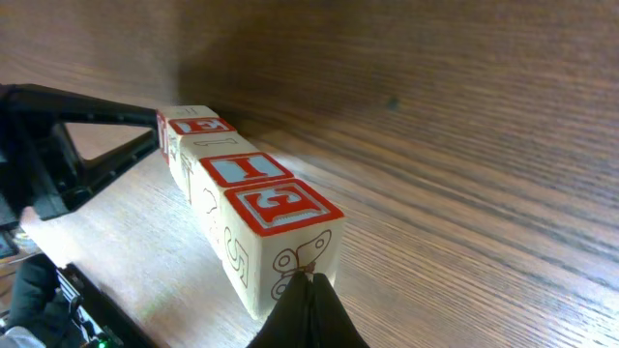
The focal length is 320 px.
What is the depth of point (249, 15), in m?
0.167
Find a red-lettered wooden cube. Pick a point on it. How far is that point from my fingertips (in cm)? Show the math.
Where the fingertips would meet: pixel (306, 288), depth ≈ 9.5 cm
Red-lettered wooden cube: pixel (282, 223), depth ≈ 9.1 cm
Ahead = object depth − fingertip depth = 9.1 − 9.5 = -0.4 cm
Right of the fingertips ≈ -0.7 cm
Down from the fingertips ≈ -2.0 cm
Distance = √(ahead² + right² + down²) = √((-0.4)² + (-0.7)² + (-2.0)²) = 2.2 cm
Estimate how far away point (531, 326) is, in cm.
12.6
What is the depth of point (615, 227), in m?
0.102
